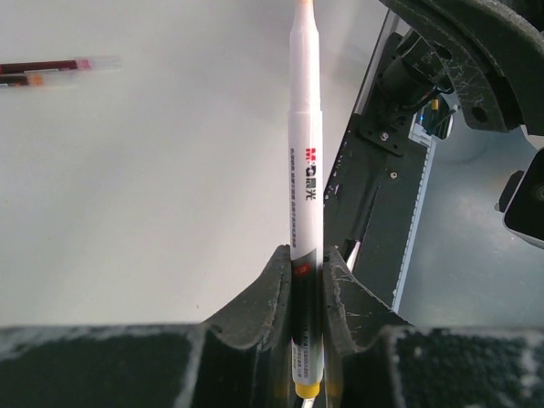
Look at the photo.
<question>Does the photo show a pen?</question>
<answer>Yes.</answer>
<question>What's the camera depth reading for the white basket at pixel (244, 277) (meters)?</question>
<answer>No white basket in this image.</answer>
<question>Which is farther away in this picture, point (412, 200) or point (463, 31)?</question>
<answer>Point (412, 200).</answer>
